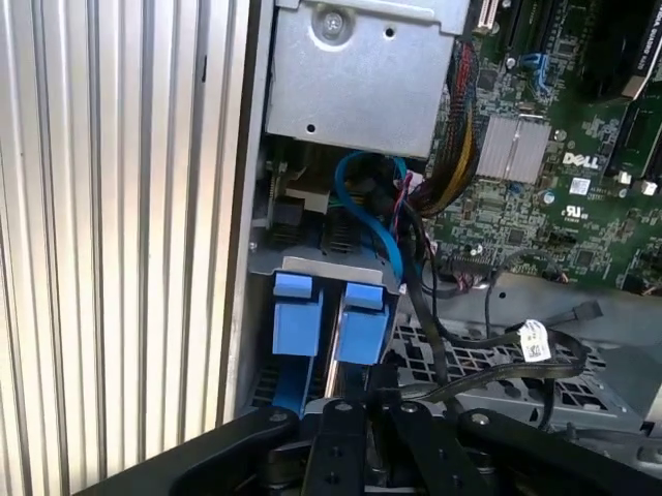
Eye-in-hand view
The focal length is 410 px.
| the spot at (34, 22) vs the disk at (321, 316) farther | the spot at (34, 22) |
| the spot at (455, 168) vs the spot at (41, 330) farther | the spot at (41, 330) |
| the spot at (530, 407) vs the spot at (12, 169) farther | the spot at (12, 169) |
